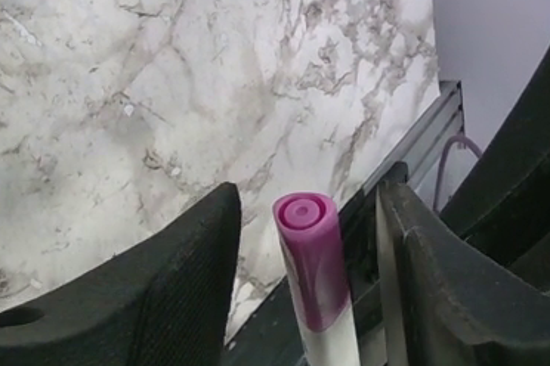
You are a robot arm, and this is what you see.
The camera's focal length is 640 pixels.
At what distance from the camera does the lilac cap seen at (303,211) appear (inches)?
4.8 inches.

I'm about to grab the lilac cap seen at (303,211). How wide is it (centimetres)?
1.1 centimetres.

